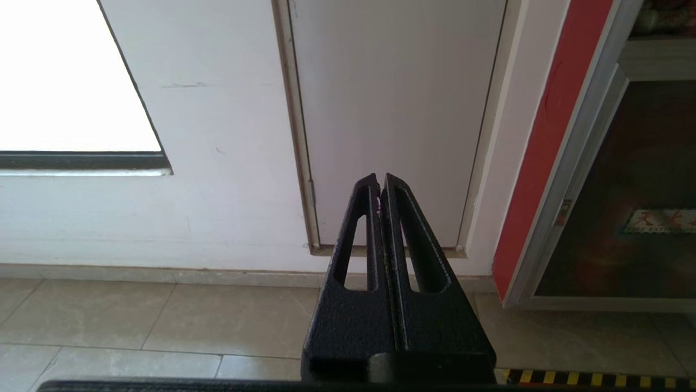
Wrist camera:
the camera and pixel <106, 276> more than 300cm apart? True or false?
False

